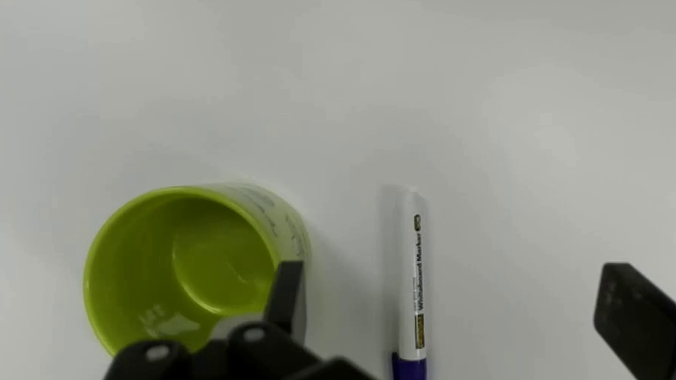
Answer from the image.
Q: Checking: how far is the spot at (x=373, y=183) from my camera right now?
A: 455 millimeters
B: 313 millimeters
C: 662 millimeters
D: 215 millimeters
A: B: 313 millimeters
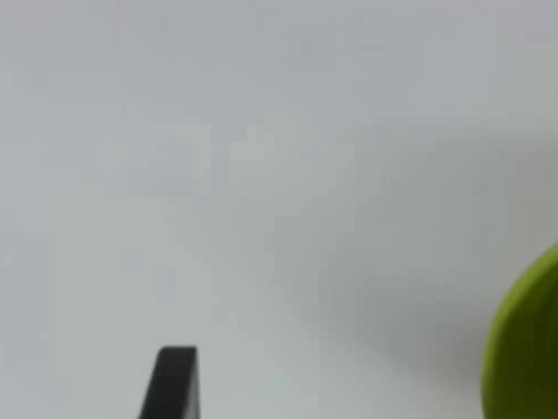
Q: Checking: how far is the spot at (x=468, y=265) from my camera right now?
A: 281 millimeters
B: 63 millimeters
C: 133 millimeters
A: A: 281 millimeters
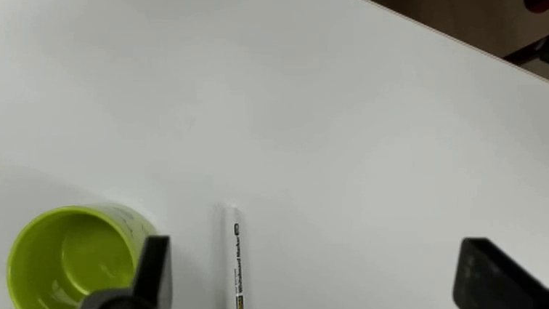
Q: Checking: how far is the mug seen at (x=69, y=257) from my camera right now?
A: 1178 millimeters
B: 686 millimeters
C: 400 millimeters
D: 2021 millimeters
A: C: 400 millimeters
